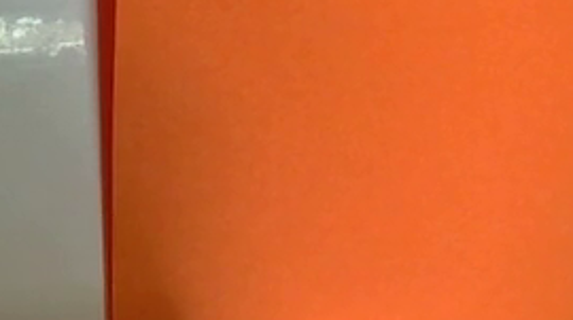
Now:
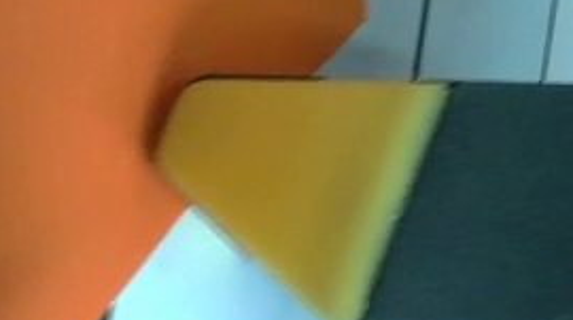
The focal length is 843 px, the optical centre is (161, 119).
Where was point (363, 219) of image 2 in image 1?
out of view
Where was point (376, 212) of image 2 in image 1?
out of view
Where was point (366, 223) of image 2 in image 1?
out of view
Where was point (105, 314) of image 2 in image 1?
out of view
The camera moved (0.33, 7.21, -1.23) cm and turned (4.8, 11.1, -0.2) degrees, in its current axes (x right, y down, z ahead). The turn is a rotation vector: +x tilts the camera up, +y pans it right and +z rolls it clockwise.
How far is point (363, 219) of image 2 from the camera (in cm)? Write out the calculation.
Match in image 1: out of view, so can't triangulate
Depth by eye ~ 10.8 cm
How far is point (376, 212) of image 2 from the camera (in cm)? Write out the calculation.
Match in image 1: out of view, so can't triangulate
Depth by eye ~ 10.8 cm
